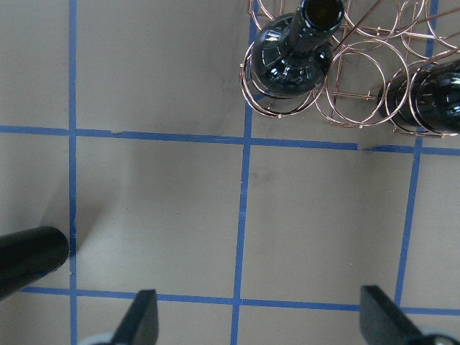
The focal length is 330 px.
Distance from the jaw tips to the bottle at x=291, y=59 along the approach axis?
12.4 cm ahead.
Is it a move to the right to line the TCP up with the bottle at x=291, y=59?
yes
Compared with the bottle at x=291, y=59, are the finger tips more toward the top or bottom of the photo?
The finger tips are closer to the bottom edge than the bottle at x=291, y=59.
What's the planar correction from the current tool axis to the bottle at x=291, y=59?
It's 3.6 cm right and 13.6 cm up in the gripper's frame.
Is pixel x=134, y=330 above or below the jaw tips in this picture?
In the picture, pixel x=134, y=330 is below the jaw tips.
